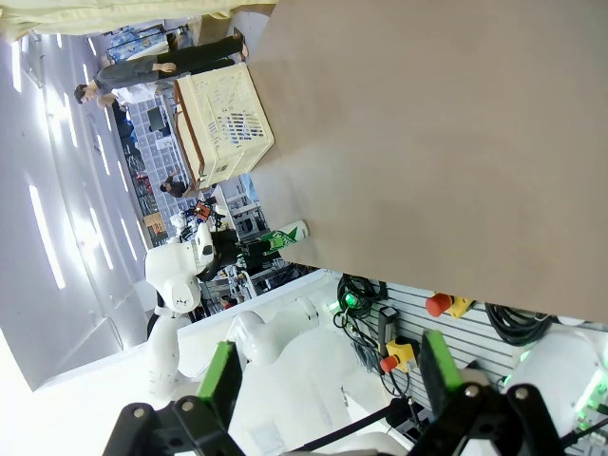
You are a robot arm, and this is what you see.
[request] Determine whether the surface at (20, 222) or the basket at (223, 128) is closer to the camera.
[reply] The basket at (223, 128).
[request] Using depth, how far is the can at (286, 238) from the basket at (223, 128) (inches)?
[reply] 12.5 in.
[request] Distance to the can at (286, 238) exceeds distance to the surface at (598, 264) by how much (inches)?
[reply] 25.3 in.
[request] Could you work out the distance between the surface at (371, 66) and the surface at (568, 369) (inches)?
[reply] 19.1 in.
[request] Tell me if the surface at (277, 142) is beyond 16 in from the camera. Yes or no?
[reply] Yes.
